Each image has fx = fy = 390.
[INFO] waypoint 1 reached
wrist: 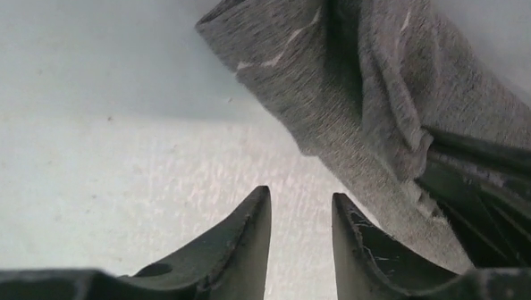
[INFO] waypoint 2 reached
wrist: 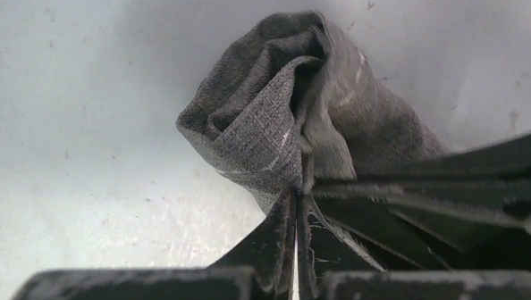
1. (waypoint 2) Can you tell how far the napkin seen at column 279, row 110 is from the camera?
0.134 m.
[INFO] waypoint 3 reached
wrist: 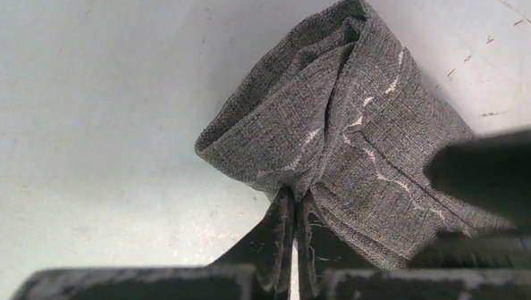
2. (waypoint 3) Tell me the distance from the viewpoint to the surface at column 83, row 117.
0.142 m.
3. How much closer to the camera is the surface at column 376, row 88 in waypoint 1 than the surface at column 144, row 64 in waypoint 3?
0.024 m.
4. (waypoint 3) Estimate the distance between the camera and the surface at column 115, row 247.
0.156 m.
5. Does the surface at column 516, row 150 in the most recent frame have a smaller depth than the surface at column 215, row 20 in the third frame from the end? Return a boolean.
True
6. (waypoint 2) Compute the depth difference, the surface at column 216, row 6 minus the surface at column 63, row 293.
0.124 m.
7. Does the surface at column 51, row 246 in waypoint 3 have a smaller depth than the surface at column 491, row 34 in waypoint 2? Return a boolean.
True
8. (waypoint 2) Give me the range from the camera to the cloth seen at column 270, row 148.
0.133 m.
